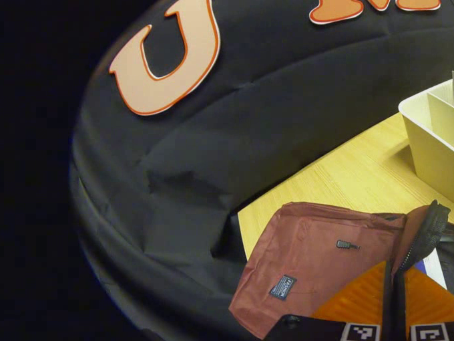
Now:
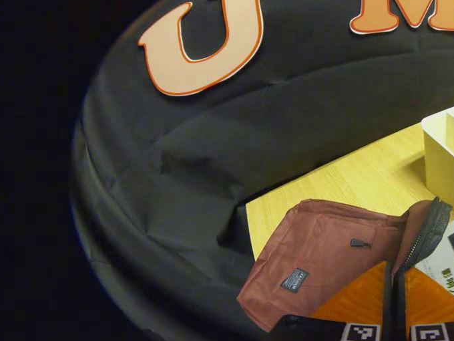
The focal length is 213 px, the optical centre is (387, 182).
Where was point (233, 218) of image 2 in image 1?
[226, 228]
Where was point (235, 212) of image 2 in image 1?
[228, 222]
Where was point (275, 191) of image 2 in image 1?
[264, 196]
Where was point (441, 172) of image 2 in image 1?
[429, 157]
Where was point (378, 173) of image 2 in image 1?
[366, 166]
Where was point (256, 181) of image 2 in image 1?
[243, 189]
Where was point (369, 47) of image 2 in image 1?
[334, 37]
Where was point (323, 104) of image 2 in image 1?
[296, 101]
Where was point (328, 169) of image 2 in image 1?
[314, 168]
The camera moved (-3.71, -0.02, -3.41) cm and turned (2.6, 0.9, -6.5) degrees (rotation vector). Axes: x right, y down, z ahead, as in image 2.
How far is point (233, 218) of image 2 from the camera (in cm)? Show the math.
Same point in image 1: (226, 228)
Lens distortion: too large to triangulate
Depth by eye ≈ 51.0 cm
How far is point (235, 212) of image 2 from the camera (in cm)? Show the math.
Same point in image 1: (228, 222)
Lens distortion: too large to triangulate
Depth by eye ≈ 53.0 cm
